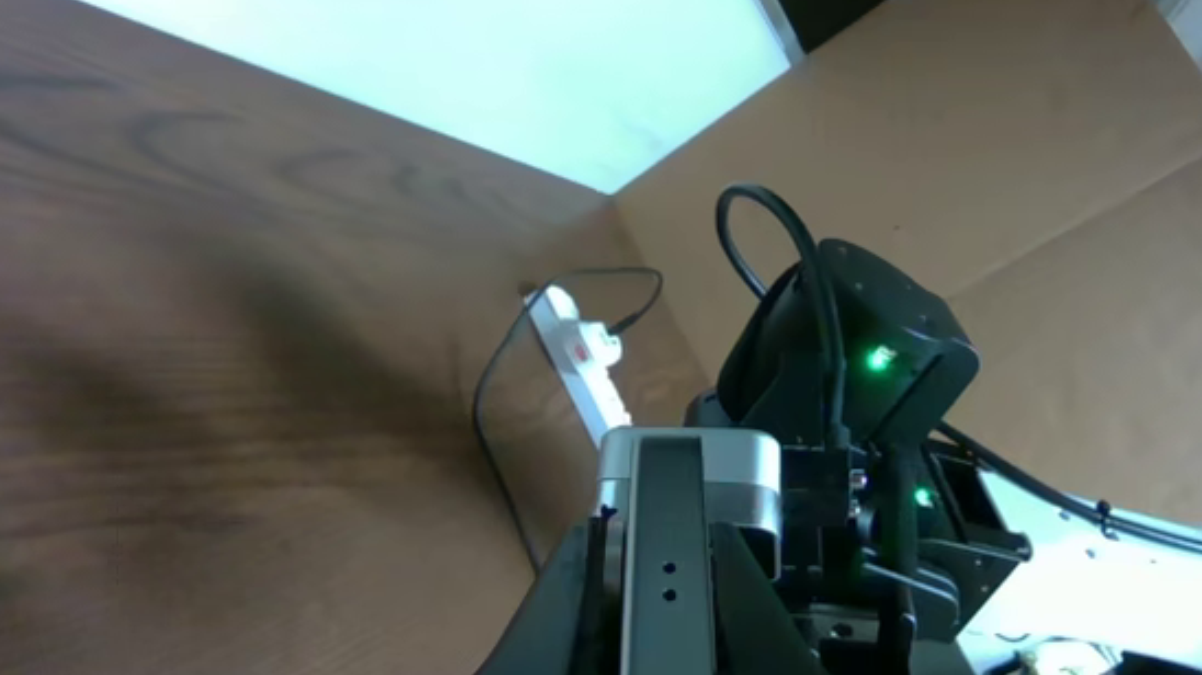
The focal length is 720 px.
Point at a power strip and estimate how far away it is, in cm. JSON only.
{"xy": [582, 347], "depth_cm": 72.3}
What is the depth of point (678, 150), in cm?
116.1
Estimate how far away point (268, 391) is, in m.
0.42
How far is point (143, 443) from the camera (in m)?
0.34
